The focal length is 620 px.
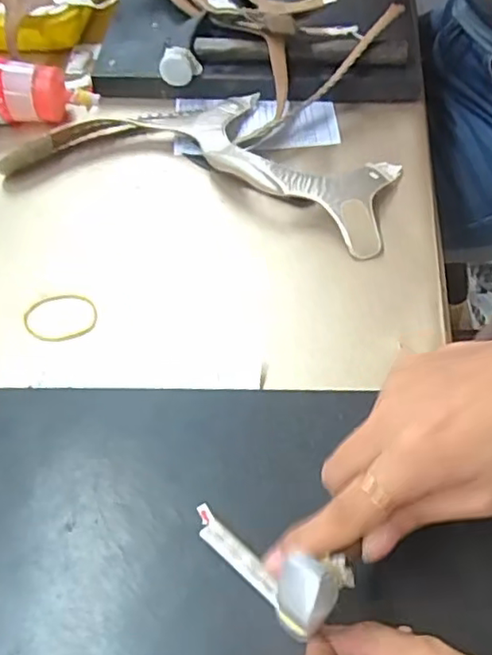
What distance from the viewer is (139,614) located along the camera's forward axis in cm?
30.3

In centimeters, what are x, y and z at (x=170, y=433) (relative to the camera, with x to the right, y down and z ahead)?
(-4.1, 6.1, 35.8)

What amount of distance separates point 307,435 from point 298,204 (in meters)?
0.211

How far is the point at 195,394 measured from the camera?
1.226 feet

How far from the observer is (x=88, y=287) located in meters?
0.458

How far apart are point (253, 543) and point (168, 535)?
4.4 cm

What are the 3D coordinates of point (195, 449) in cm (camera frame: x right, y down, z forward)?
(-2.7, 6.9, 35.1)

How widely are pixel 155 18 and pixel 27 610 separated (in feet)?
1.786

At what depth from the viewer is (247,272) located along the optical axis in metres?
0.462

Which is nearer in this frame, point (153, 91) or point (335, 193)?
point (335, 193)

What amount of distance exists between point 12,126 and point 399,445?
0.479 m

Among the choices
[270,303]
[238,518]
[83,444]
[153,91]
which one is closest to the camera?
[238,518]

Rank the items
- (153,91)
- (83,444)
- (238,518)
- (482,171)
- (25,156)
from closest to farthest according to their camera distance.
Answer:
(238,518), (83,444), (25,156), (153,91), (482,171)

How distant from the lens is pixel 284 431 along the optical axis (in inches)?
13.88

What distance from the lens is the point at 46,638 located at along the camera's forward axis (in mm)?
301

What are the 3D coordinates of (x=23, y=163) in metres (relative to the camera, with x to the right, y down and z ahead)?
(-0.177, -0.132, 0.529)

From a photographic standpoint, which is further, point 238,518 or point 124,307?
point 124,307

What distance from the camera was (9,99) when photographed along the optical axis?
550 millimetres

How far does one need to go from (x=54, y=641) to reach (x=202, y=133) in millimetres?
386

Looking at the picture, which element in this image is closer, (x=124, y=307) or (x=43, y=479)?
(x=43, y=479)

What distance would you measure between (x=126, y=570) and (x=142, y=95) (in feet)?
1.403

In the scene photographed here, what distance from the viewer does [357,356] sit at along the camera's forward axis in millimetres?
405

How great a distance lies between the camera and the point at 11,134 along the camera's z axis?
0.576m
